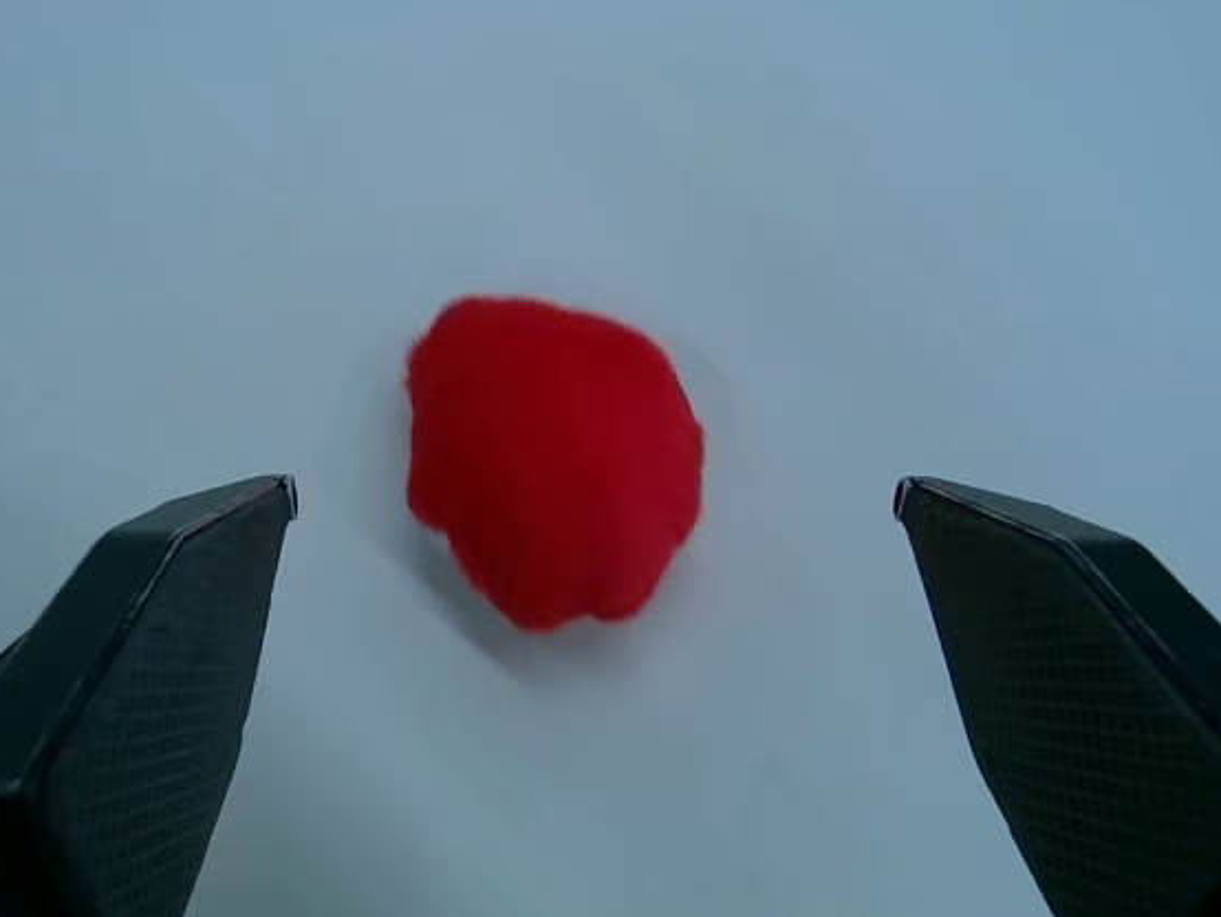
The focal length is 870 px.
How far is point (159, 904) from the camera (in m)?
0.07
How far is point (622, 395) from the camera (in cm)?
15.9
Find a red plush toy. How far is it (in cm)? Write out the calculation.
Location: (556, 433)
Endpoints: (556, 307), (556, 624)
Size in pixels = 624 - 307 = 317 px
Actual size ≈ 6.1 cm
Distance from the camera = focal length · actual size / size in pixels = 870 · 6.1 / 317 = 16.7 cm
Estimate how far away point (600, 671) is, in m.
0.17
